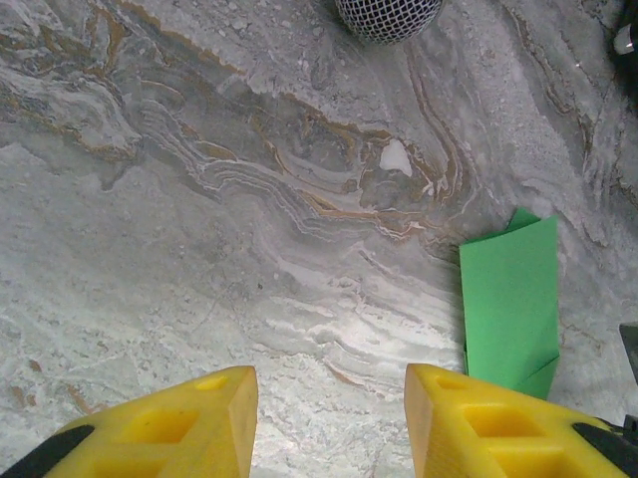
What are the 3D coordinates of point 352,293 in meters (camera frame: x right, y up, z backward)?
(0.014, -0.026, -0.189)

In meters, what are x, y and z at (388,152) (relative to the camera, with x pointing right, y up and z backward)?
(0.033, 0.045, -0.203)

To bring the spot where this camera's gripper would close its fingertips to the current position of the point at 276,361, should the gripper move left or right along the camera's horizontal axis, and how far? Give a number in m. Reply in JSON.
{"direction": "left", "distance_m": 0.022}

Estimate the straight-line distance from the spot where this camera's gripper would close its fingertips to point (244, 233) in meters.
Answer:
0.086

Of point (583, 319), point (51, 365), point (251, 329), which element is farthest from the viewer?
point (583, 319)

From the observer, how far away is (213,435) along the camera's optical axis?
0.062m

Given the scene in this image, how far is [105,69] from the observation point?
0.138 meters

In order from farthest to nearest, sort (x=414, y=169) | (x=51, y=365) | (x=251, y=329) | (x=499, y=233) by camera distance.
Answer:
(x=499, y=233) > (x=414, y=169) > (x=251, y=329) > (x=51, y=365)

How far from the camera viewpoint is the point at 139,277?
14.2 centimetres

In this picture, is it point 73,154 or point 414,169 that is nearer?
point 73,154

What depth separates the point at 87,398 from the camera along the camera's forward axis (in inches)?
5.24

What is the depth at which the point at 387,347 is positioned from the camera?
0.199 meters

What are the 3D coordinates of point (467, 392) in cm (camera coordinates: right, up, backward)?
(2.7, -2.9, -7.3)

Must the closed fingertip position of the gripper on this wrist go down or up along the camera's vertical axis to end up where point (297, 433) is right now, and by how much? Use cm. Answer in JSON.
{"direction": "down", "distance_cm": 5.1}

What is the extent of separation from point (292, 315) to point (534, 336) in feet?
0.588

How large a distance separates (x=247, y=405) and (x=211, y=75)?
5.09 inches

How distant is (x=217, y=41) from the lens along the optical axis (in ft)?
0.522

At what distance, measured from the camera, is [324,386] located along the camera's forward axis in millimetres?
180

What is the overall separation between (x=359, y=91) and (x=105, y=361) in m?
0.161

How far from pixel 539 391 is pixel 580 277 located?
0.095 meters

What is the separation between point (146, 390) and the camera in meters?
0.142

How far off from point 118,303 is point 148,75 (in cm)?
8.5

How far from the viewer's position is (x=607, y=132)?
0.321 m

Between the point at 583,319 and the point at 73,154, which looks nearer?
the point at 73,154

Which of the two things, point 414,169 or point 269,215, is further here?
point 414,169

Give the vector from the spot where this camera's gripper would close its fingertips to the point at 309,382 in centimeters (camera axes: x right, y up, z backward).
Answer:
(-0.8, -3.0, -8.3)

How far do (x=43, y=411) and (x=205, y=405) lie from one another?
0.094 metres
